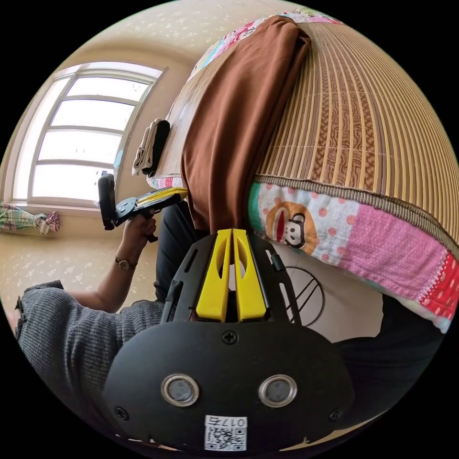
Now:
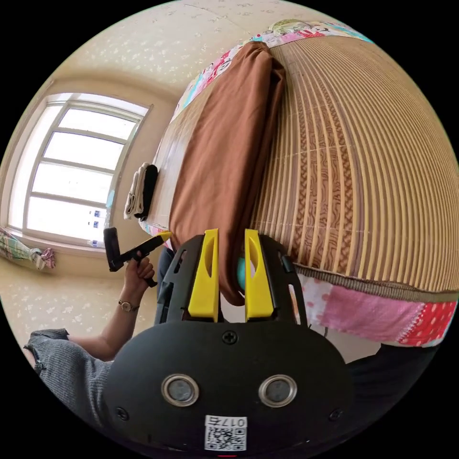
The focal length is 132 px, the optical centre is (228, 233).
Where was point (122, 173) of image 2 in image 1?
[131, 133]
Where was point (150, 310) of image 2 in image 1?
[151, 269]
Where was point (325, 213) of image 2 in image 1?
[347, 137]
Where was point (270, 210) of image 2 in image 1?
[291, 135]
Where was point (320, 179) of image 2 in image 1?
[341, 112]
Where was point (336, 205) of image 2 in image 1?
[358, 131]
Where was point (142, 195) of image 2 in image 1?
[152, 150]
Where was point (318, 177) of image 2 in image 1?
[339, 111]
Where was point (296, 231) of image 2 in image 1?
[318, 152]
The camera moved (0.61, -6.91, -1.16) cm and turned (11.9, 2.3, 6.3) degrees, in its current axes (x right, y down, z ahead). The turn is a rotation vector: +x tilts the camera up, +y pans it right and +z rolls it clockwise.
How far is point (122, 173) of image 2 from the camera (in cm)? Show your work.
Same point in image 1: (131, 133)
Lens distortion: too large to triangulate
Depth by eye ~ 107.0 cm
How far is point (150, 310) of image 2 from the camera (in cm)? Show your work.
Same point in image 1: (151, 269)
Lens distortion: too large to triangulate
Depth by eye ~ 86.5 cm
